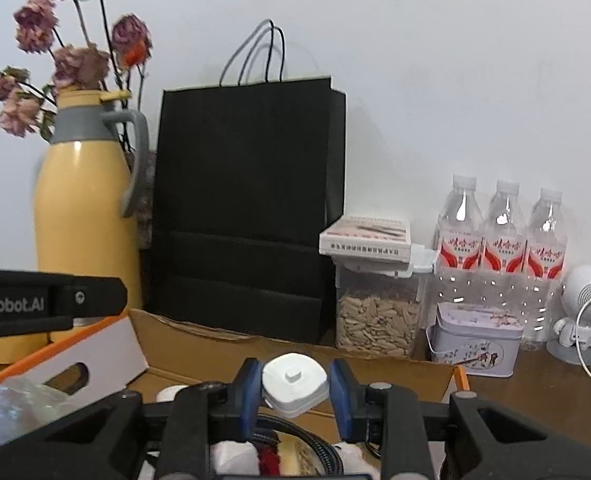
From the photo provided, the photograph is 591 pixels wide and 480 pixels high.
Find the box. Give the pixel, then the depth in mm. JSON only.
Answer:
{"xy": [47, 365], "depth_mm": 268}

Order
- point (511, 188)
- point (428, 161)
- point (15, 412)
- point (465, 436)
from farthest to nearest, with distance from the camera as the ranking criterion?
point (428, 161) → point (511, 188) → point (15, 412) → point (465, 436)

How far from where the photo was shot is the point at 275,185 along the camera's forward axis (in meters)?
0.472

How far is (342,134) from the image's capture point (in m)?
0.502

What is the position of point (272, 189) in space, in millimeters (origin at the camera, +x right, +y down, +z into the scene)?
(-28, -61, 474)

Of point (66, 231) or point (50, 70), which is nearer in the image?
point (66, 231)

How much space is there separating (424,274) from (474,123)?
24.4 centimetres

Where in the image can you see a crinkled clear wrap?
[15,409]

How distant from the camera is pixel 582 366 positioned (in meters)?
0.393

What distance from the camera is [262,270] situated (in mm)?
491

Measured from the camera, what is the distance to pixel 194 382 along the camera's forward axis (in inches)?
14.45

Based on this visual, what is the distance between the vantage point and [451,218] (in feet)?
1.624

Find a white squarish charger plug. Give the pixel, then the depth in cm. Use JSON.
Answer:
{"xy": [295, 384], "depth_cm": 12.5}

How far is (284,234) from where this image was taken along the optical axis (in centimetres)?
47.5

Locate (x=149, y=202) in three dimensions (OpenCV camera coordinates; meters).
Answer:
(-0.210, -0.057, 0.541)

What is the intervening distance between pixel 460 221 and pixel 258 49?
15.51 inches

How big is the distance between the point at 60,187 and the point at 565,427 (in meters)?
0.607

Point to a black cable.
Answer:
[311, 441]

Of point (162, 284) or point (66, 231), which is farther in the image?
point (162, 284)

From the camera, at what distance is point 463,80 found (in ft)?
1.595

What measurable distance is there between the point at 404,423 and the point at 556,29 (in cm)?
61.8
